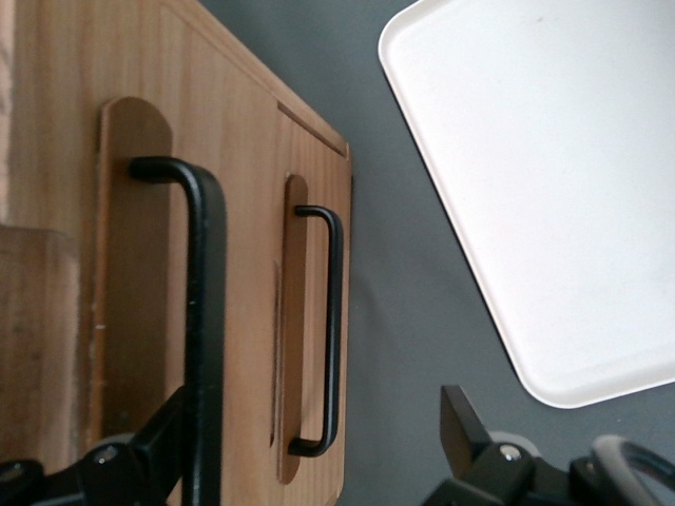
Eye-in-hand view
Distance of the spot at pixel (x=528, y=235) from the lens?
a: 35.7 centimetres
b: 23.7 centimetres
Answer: a
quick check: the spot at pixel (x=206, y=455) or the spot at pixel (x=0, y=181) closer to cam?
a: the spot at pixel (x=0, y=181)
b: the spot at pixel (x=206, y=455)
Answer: a
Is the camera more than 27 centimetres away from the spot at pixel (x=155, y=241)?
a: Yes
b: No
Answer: b
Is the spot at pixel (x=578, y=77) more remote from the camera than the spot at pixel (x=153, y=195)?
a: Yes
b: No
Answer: a
